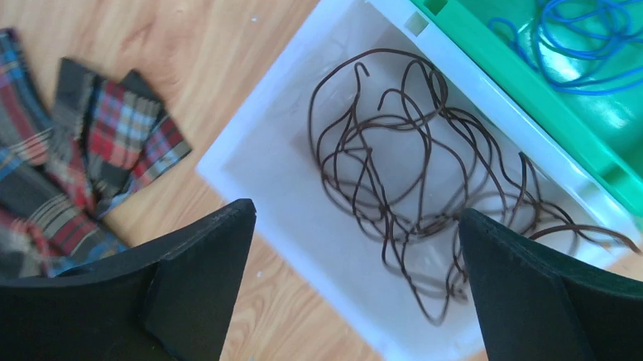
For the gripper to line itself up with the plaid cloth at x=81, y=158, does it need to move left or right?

left

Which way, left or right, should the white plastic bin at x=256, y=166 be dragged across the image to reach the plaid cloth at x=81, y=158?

left

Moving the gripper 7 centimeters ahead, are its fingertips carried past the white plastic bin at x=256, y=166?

yes

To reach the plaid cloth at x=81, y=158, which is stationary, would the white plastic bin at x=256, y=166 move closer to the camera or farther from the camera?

farther

